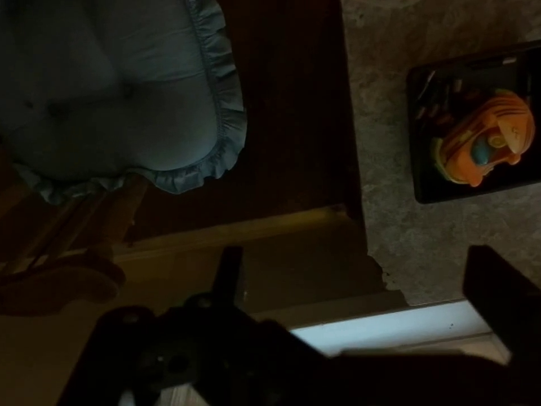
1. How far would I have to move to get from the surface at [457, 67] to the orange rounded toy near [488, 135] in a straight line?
9.0 centimeters
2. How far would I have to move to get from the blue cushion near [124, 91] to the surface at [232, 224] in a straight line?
68.7 centimeters
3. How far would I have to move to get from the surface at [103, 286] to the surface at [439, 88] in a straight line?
46.2 centimeters
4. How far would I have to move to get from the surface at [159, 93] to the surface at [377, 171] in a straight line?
33.5 centimeters
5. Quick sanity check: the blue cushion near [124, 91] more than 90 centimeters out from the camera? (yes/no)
no
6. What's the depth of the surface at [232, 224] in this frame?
127.3 centimeters
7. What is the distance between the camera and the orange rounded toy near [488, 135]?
47.6 centimeters
